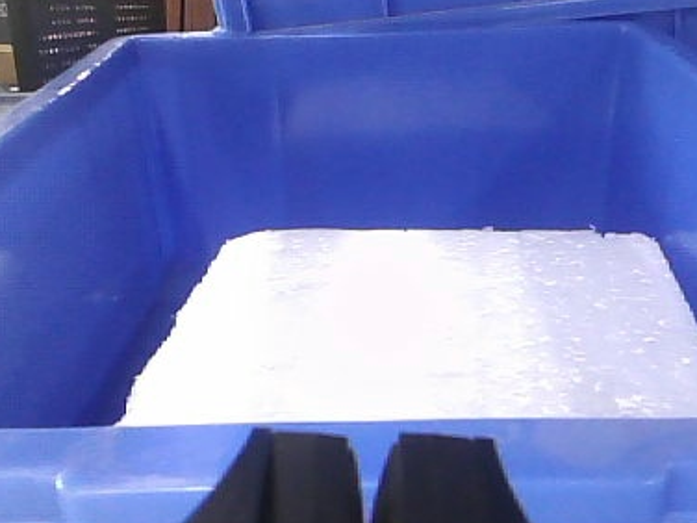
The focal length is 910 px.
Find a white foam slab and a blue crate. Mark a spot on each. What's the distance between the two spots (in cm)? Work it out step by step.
White foam slab: pixel (429, 327), depth ≈ 42.0 cm
Blue crate: pixel (586, 471), depth ≈ 17.6 cm
Gap across the image ≈ 2.0 cm
Depth gap = 42.0 - 17.6 = 24.4 cm
Total distance = sqrt(gap across the image^2 + depth gap^2) = sqrt(2.0^2 + 24.4^2) = 24.5 cm
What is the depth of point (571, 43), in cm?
58.6
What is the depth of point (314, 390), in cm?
37.3
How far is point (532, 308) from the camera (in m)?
0.429
